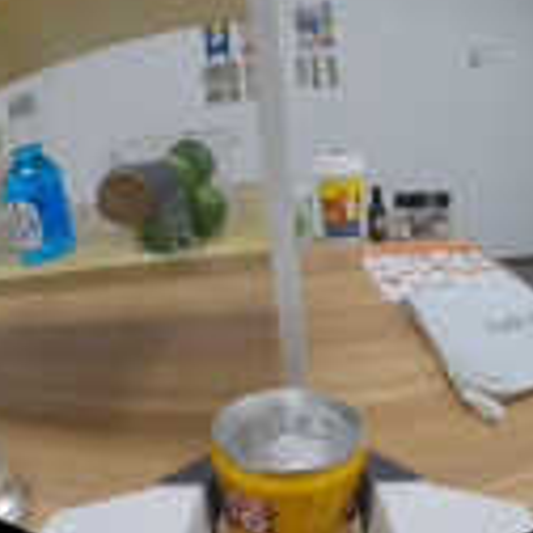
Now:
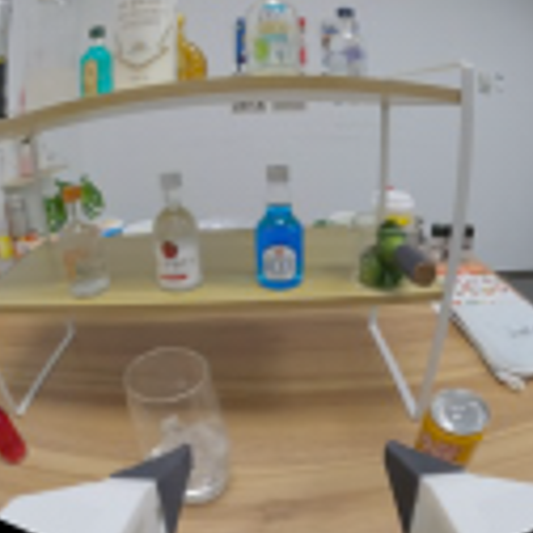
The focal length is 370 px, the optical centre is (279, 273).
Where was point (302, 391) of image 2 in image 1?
[156, 412]
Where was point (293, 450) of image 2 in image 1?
[109, 494]
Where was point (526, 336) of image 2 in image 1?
[515, 330]
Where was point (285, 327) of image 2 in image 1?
[176, 327]
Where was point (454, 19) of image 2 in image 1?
out of view
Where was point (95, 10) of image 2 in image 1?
hidden
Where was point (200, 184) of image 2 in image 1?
hidden
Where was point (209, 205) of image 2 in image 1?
hidden
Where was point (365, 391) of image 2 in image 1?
hidden
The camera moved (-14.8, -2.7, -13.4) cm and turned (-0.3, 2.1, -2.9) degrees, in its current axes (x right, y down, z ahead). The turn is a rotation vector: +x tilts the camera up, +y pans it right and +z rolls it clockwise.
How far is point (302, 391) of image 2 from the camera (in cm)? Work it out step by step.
Same point in image 1: (156, 412)
Lens distortion: too large to triangulate
Estimated depth: about 41.9 cm
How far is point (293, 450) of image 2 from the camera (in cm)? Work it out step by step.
Same point in image 1: (109, 494)
Lens distortion: too large to triangulate
Estimated depth: about 33.5 cm
